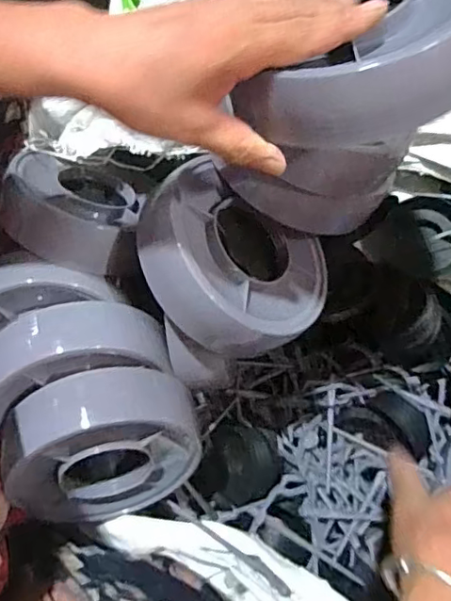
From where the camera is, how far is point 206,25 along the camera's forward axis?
0.240m

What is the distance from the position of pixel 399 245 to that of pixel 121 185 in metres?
0.274

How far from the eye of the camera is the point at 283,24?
25.1 cm

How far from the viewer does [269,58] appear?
0.818ft

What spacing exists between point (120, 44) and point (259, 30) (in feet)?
0.220

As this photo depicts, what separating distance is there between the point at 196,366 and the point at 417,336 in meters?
0.220

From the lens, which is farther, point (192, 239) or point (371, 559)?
point (371, 559)

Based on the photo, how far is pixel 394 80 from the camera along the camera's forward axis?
248mm

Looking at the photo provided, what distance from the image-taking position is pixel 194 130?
26.8 centimetres

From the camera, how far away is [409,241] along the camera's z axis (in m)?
0.542

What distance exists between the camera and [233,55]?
0.241 metres

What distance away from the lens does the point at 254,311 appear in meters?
0.398

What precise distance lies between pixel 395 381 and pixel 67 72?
0.474m

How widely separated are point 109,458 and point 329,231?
0.811 ft

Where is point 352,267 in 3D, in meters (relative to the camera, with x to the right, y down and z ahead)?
(0.123, -0.037, 0.549)

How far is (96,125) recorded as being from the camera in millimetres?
485

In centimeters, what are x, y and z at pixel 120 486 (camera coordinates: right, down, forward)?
(-8.7, 14.7, 47.7)

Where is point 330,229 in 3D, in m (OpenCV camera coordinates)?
(0.081, -0.058, 0.431)

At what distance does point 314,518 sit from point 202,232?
308mm
